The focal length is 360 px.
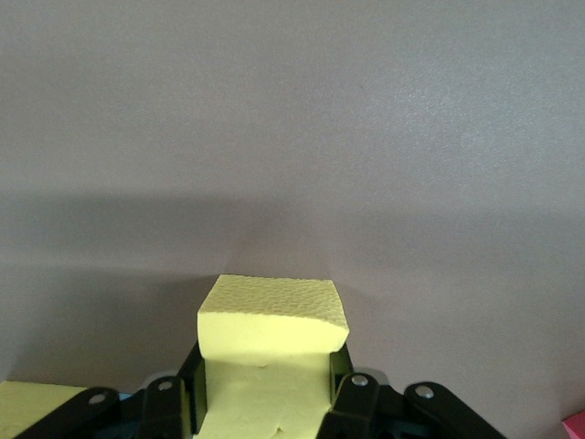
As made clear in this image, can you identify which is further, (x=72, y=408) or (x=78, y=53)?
(x=78, y=53)

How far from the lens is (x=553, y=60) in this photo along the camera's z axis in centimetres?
17.0

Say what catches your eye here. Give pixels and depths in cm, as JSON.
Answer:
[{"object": "yellow block", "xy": [272, 334], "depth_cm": 13.6}]

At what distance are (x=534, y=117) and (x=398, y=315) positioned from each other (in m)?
0.12

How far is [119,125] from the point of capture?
0.584 feet

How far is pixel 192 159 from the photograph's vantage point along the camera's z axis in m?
0.18

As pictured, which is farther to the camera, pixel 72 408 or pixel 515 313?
pixel 515 313

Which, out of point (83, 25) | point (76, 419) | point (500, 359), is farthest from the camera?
point (500, 359)

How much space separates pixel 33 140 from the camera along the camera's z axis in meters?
0.18

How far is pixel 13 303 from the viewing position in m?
0.19

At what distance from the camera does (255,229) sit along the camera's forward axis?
0.607ft

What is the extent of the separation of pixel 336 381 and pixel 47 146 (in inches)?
7.07

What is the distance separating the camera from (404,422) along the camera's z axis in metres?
0.10

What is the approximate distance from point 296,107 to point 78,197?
12.3 centimetres

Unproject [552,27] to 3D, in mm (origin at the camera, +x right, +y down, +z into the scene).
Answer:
(123, -92, 168)

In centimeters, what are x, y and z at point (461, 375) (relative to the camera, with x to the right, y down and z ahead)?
(9.3, 8.6, 19.6)

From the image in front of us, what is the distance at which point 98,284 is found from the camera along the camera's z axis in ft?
0.63

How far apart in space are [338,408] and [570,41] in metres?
0.20
